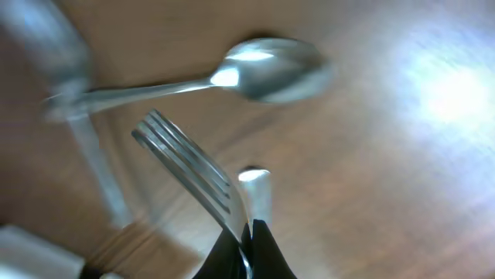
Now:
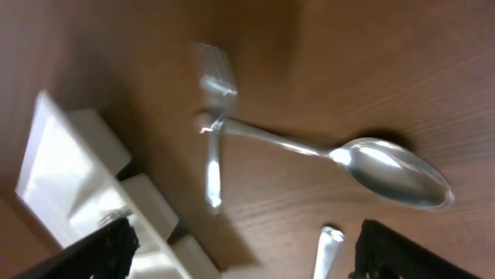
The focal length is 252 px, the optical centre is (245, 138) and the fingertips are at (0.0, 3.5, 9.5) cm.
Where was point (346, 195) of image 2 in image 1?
[249, 125]
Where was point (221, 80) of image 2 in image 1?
[61, 47]
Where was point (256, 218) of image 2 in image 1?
[175, 202]
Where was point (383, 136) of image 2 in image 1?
[249, 37]
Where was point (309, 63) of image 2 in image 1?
out of view
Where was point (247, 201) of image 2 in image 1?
[159, 185]
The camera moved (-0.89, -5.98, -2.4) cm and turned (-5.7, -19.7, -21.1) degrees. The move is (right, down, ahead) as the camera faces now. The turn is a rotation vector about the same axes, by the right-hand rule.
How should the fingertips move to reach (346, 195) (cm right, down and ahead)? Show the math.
In image 1: (249, 125)
Lens distortion: small
Without the rotation = (249, 125) rotated by (5.7, 19.7, 21.1) degrees = (348, 117)
Parallax in y = 117 - 195 = -78 px
Pixels from centre = 117 - 138 = -21 px
Depth = (focal length * move down - pixels from centre * move ahead) / parallax = (252 * (-5.98) - (-21) * (-2.4)) / (-78) = (-1506.96 - 50.4) / (-78) = -1557.36 / (-78) = 20.0 cm
Right of the camera = (x - centre x) * depth / focal length = (346 - 245) * 20.0 / 252 = 8.0 cm
Down from the camera = (y - centre y) * depth / focal length = (195 - 138) * 20.0 / 252 = 4.5 cm
From the fingertips = (right, down, depth) - fingertips = (8.0, 4.5, 20.0) - (0.0, 3.5, 9.5) = (8.0, 1.0, 10.5) cm
Between the fingers? no
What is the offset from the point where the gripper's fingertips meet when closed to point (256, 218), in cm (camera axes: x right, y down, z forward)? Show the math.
In image 1: (175, 202)
Lens distortion: small
Without the rotation = (175, 202) rotated by (5.7, 19.7, 21.1) degrees = (249, 162)
Parallax in y = 162 - 218 = -56 px
Pixels from centre = 162 - 138 = 24 px
Depth = (focal length * move down - pixels from centre * move ahead) / parallax = (252 * (-5.98) - 24 * (-2.4)) / (-56) = (-1506.96 - (-57.6)) / (-56) = -1449.36 / (-56) = 25.9 cm
Right of the camera = (x - centre x) * depth / focal length = (256 - 245) * 25.9 / 252 = 1.1 cm
Down from the camera = (y - centre y) * depth / focal length = (218 - 138) * 25.9 / 252 = 8.2 cm
From the fingertips = (right, down, depth) - fingertips = (1.1, 8.2, 25.9) - (0.0, 3.5, 9.5) = (1.1, 4.7, 16.4) cm
Between the fingers? no
